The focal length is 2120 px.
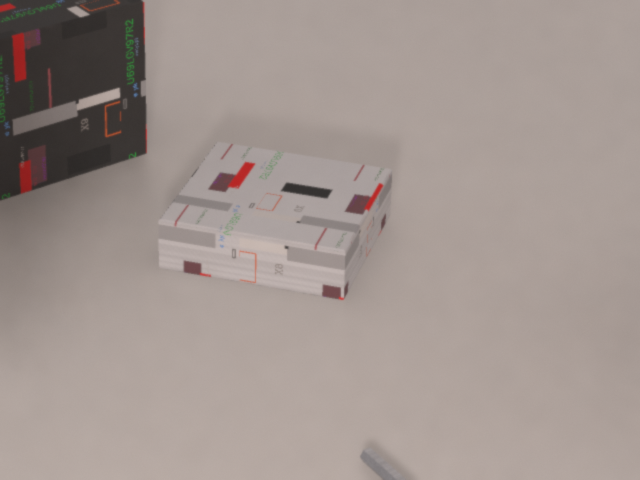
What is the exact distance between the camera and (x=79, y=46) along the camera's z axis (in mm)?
956

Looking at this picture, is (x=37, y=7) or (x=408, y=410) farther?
(x=37, y=7)

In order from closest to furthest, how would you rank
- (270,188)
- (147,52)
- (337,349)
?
(337,349) < (270,188) < (147,52)

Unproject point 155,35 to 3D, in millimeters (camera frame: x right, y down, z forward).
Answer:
(-87, -108, 1126)

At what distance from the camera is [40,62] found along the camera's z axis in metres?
0.95

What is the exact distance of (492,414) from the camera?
0.83 meters

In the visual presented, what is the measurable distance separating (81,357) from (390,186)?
175 millimetres

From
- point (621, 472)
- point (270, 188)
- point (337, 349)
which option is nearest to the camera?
point (621, 472)

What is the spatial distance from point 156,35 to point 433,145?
0.609 ft

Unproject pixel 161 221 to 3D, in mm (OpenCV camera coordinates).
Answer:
(-68, -8, 904)

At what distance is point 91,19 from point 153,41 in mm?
166

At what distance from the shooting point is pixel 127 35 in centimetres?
97.1

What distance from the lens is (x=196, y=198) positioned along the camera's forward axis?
92.1 centimetres

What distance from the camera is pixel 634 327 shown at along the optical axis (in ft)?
2.90

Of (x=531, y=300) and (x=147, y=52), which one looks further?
(x=147, y=52)

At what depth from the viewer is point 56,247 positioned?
93.1 cm

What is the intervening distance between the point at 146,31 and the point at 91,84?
0.543 feet

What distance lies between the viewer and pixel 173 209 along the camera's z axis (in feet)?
2.99

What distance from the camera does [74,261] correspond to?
92.0 cm

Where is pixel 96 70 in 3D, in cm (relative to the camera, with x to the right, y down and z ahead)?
(-10.2, -7.7, 96.8)

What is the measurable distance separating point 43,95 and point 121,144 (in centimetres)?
5.5

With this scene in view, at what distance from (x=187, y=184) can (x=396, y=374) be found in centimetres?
14.4
